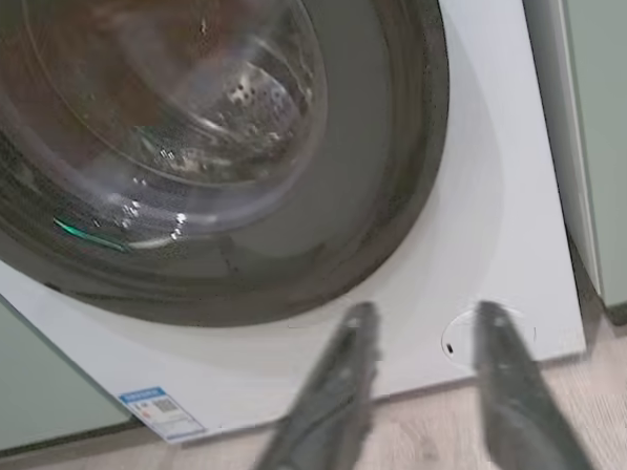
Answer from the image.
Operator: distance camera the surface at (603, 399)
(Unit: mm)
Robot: Around 562 millimetres.
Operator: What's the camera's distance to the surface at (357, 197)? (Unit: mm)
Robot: Around 474 millimetres.
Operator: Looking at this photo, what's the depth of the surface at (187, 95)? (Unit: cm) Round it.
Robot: Around 50 centimetres.
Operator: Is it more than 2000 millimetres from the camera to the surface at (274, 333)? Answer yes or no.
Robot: No.
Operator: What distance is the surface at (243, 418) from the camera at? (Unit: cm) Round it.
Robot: Around 75 centimetres.
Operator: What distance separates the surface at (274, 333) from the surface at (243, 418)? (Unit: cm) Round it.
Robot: Around 19 centimetres.
